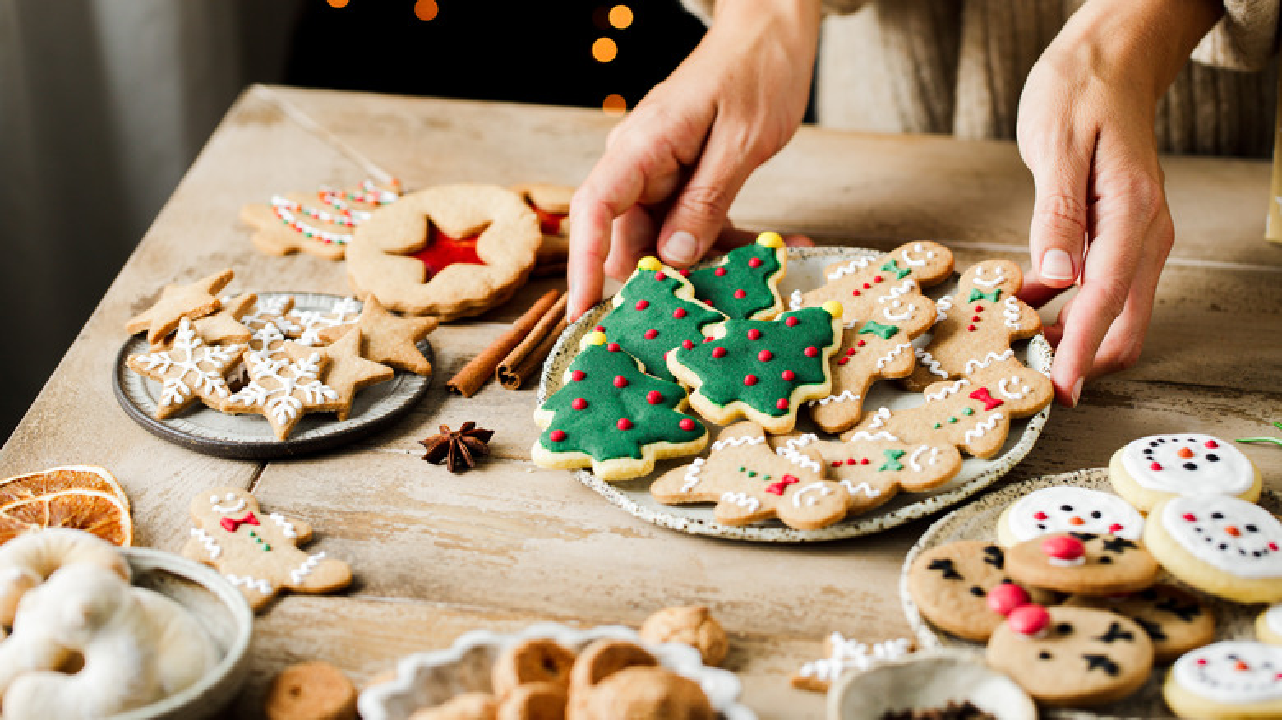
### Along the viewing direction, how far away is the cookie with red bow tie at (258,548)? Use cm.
75.9 centimetres or so.

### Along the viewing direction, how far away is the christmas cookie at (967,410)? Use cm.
80.5 centimetres or so.

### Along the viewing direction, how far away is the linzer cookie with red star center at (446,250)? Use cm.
99.9 centimetres or so.

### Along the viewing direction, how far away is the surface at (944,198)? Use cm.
110.1 centimetres or so.

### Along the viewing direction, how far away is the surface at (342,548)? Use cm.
77.0 centimetres or so.

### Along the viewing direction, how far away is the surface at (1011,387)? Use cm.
81.6 centimetres or so.

